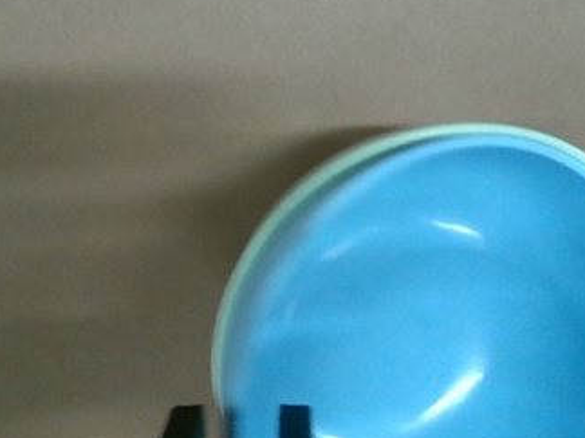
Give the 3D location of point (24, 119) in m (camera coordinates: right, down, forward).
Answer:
(-0.083, -0.031, 0.214)

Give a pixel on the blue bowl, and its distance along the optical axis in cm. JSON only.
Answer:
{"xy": [459, 301], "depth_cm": 22.4}

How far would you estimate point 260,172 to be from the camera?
0.230 metres

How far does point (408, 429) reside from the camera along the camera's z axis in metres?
0.229

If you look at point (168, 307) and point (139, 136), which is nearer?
point (139, 136)

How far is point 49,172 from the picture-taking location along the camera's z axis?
8.68 inches

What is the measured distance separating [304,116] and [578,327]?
107mm

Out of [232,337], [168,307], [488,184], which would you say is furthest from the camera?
[168,307]

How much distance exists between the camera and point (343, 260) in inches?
8.38

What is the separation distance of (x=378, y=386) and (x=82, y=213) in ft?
0.363

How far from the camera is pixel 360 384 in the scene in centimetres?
22.6

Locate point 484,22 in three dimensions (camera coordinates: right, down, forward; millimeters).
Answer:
(63, -64, 225)

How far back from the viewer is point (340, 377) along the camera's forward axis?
0.224 metres

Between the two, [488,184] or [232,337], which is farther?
[488,184]

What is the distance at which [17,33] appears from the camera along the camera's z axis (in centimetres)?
20.6

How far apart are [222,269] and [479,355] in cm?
8.9

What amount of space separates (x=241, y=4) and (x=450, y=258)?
0.334ft

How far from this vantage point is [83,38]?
0.209 meters
